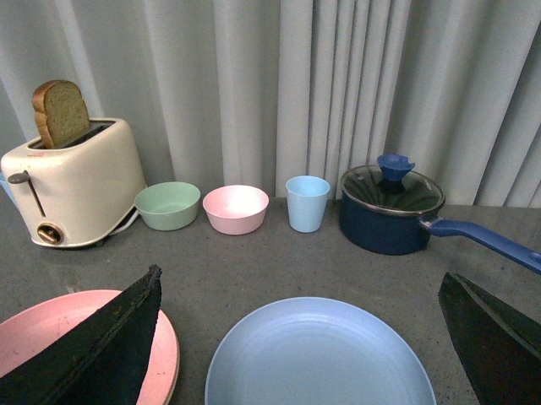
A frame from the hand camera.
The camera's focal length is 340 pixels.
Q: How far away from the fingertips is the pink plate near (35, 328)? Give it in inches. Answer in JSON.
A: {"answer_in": 16.6}
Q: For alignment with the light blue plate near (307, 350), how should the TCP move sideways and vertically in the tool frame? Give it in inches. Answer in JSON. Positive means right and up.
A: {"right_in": 1.3, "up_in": -10.5}
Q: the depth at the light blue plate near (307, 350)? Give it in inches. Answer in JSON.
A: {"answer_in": 15.1}
